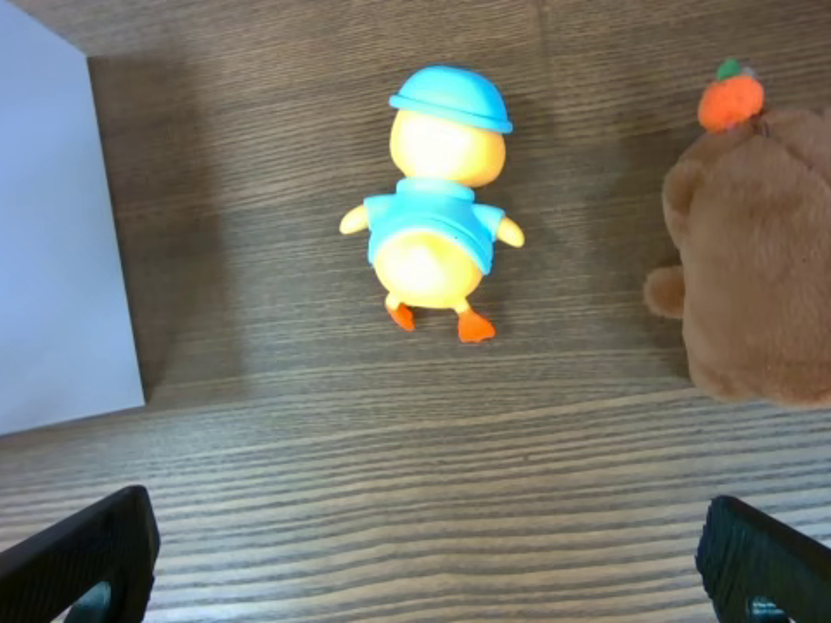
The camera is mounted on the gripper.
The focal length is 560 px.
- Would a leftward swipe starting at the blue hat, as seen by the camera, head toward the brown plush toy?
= no
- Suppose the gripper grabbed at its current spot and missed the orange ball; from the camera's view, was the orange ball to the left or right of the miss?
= right
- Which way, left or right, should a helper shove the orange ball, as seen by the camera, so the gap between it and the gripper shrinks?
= left
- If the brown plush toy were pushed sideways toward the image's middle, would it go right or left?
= left
